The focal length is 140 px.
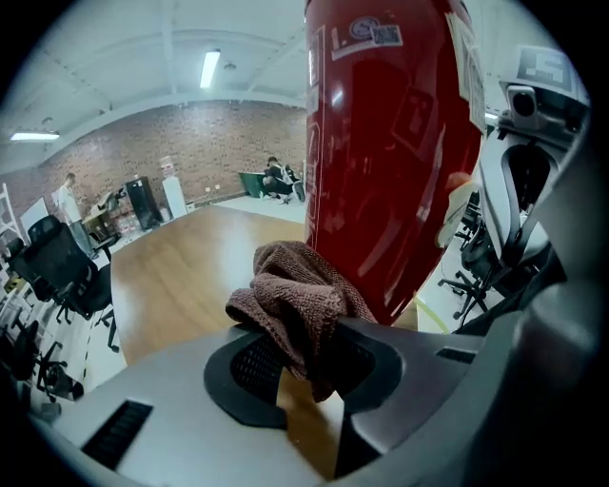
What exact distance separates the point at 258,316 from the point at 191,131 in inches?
151.76

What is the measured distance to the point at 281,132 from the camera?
3.439 m

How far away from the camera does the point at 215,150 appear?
2.689 meters

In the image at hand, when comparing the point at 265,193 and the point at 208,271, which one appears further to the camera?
the point at 265,193

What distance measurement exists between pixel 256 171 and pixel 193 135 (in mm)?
1743

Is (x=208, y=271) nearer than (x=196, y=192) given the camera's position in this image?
Yes

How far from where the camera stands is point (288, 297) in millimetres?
82

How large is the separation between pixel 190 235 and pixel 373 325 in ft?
2.033

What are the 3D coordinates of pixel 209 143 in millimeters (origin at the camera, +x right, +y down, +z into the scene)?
(-1994, -2095, 2537)

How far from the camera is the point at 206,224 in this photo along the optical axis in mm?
556

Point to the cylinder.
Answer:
(390, 143)

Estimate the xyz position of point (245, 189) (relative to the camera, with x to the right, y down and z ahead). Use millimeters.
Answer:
(-1404, -1225, 3456)

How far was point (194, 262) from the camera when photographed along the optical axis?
1.144 ft

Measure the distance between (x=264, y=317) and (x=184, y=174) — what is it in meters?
3.702

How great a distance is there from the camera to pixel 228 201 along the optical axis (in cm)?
326.5

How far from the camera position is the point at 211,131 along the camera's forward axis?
245.2cm

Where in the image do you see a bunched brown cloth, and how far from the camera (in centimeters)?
[300, 304], 7.9 centimeters

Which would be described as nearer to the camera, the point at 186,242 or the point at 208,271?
the point at 208,271

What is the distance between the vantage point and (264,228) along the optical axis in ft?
1.664
